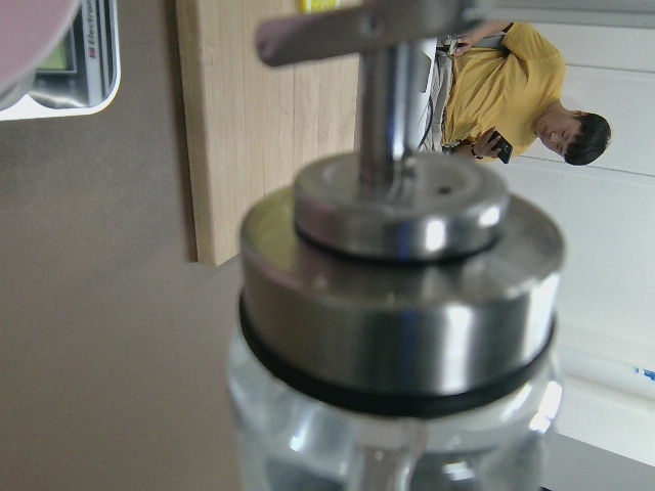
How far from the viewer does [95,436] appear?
295 mm

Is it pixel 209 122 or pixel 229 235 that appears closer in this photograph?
pixel 209 122

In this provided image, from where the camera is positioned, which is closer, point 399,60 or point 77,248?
point 399,60

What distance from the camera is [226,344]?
0.408m

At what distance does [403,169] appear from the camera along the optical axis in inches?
9.39

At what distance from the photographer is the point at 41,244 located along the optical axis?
0.764ft

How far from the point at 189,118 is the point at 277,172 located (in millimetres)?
101

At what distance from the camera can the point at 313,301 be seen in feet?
0.725

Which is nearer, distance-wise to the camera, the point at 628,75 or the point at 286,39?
the point at 286,39

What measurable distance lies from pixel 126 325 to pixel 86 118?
12.8 cm

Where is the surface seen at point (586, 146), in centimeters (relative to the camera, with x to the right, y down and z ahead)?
(103.8, -39.1, 190.1)

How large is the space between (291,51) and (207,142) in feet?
0.474

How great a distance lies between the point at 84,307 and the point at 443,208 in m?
0.204

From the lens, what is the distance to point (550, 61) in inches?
76.66

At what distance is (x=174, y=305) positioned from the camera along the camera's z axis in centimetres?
33.3

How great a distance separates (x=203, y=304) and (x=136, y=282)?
0.075 metres

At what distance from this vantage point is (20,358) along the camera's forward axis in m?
0.237

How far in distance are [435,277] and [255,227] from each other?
0.387 feet

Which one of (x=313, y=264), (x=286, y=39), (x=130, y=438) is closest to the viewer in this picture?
(x=286, y=39)

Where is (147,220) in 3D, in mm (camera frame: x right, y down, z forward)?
(-112, -15, 293)

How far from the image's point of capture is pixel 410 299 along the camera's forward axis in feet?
0.713

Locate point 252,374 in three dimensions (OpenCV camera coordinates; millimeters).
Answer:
(-46, 79, 285)

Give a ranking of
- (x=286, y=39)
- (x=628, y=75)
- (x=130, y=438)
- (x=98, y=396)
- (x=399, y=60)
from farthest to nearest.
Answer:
(x=628, y=75) > (x=130, y=438) > (x=98, y=396) > (x=399, y=60) > (x=286, y=39)
